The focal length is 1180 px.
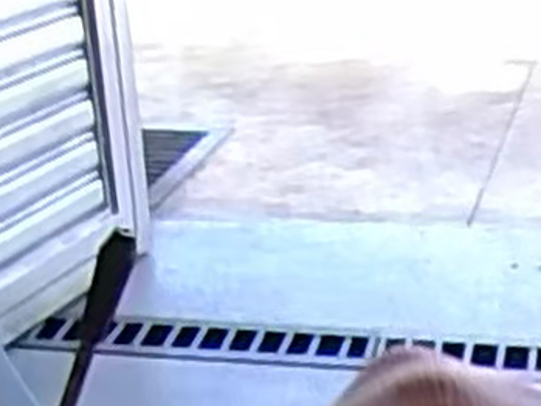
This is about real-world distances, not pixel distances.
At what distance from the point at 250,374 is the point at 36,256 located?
0.503m

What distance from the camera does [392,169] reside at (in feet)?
8.838

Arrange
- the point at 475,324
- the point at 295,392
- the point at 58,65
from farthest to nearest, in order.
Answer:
the point at 58,65, the point at 475,324, the point at 295,392

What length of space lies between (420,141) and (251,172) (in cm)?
42.8

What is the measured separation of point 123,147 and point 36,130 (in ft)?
0.922

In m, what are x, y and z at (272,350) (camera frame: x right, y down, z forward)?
(0.003, 0.242, 1.908)

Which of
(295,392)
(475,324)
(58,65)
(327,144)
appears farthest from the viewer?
(327,144)

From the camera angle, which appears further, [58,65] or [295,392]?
[58,65]

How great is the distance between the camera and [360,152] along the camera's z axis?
2.841m

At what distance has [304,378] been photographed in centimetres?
177.9

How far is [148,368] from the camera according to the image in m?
1.905

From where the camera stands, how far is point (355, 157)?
280.7 cm

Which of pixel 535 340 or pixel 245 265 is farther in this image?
pixel 245 265

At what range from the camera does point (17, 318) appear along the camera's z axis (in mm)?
2059

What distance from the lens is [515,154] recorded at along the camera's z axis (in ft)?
8.904

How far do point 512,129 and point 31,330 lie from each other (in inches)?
54.00

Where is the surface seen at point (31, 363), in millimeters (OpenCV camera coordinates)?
(-379, 256, 1878)

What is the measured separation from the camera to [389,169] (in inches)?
106.27

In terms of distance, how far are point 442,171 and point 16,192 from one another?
3.249ft

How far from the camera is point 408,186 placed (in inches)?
100.97

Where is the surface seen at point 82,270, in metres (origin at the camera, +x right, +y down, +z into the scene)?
(-0.339, 0.123, 2.144)

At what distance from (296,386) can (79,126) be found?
76.0cm

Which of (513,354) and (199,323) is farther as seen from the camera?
(199,323)
